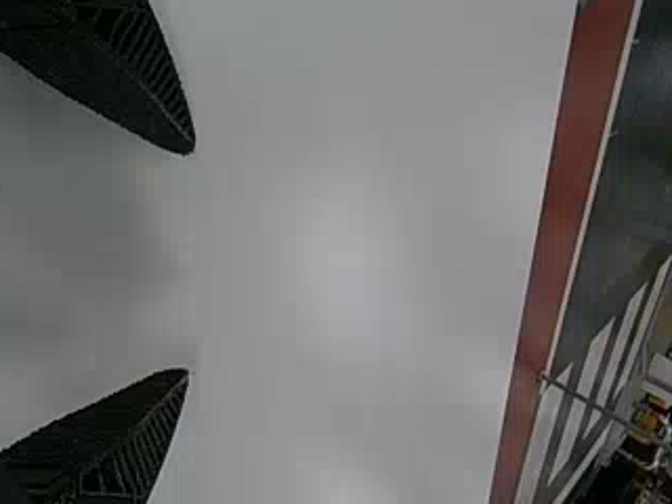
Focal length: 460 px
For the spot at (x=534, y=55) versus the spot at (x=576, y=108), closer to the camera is the spot at (x=534, y=55).
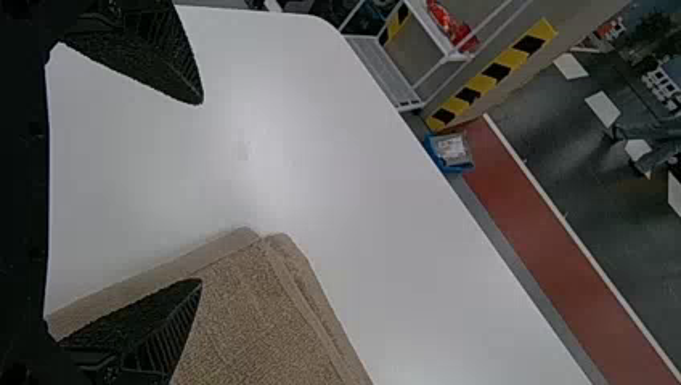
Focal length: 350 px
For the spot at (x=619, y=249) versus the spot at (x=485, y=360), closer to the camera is the spot at (x=485, y=360).
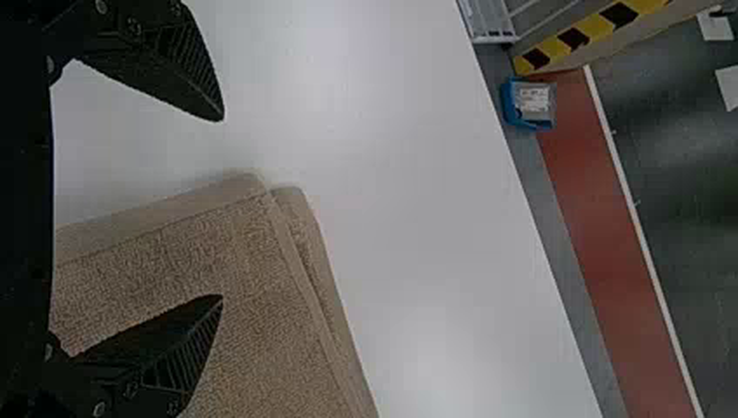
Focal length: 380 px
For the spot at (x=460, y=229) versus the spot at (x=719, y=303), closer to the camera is the spot at (x=460, y=229).
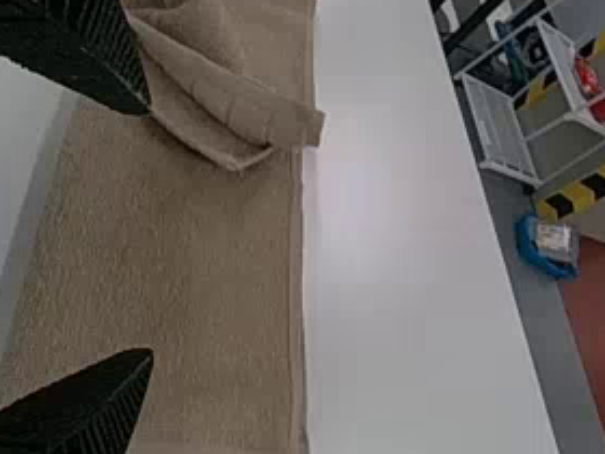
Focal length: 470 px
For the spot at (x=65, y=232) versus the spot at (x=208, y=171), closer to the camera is the spot at (x=65, y=232).
